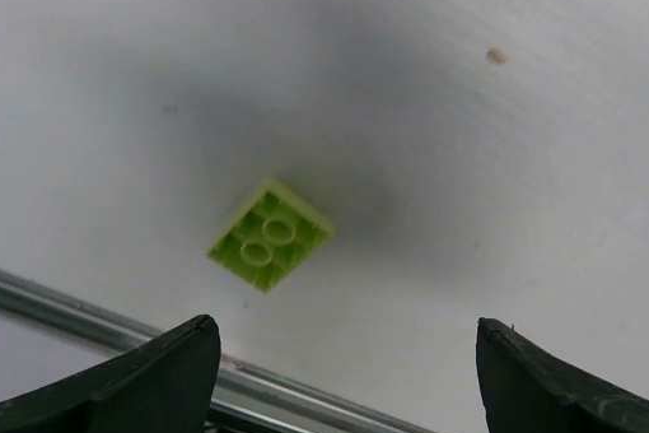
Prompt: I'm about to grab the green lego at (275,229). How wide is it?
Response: approx. 0.032 m

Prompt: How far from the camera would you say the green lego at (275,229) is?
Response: approx. 0.198 m

